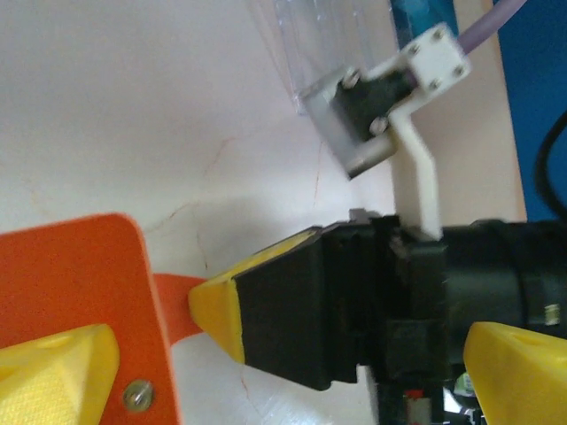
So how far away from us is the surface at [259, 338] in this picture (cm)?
13.6 centimeters
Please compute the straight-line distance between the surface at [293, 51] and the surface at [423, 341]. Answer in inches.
10.2 inches
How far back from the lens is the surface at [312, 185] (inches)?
11.4 inches
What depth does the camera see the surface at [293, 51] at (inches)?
11.5 inches
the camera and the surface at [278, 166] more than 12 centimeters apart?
yes
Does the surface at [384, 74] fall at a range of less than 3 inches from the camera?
no
